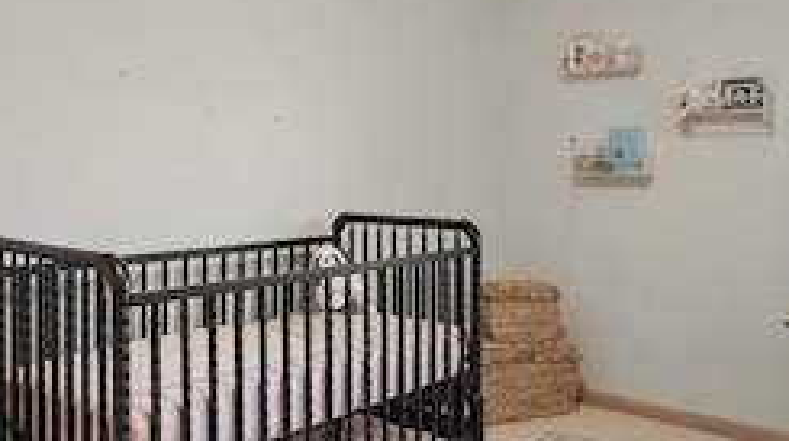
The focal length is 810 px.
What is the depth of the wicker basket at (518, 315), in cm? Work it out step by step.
Edges: (482, 310), (561, 310)
True span ≈ 36.0 cm
Span in the image = 561 − 482 = 79 px
Distance from the camera = focal length × true span ÷ span in the image = 810 × 36.0 ÷ 79 = 369.1 cm
